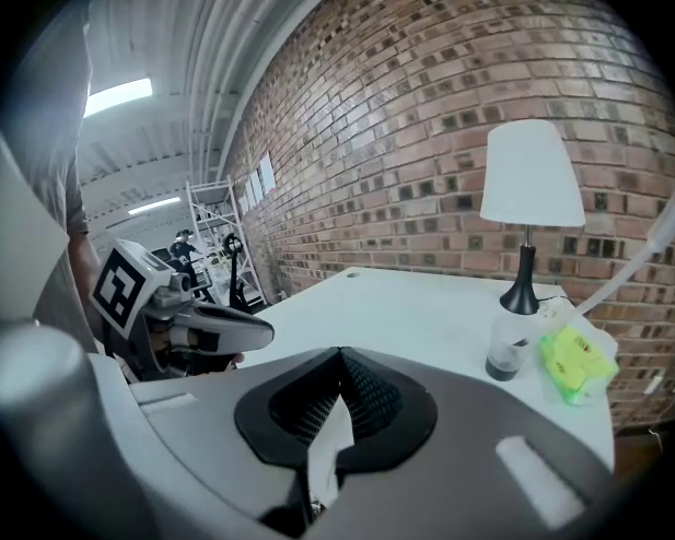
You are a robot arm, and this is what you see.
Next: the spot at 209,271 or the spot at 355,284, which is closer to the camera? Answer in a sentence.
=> Of the spot at 209,271 and the spot at 355,284, nearest the camera position is the spot at 355,284.
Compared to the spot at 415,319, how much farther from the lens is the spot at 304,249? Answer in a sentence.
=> Relative to the camera, the spot at 304,249 is deeper than the spot at 415,319 by 771 mm.
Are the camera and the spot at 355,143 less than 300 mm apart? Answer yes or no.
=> no
